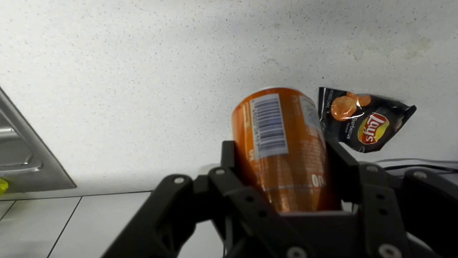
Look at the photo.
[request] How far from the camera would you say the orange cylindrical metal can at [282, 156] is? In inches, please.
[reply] 5.2
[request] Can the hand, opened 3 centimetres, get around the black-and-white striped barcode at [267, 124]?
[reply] Yes.
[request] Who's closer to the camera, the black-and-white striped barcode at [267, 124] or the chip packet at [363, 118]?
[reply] black-and-white striped barcode
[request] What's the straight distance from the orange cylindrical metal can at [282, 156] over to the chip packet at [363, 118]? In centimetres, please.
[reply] 40.5
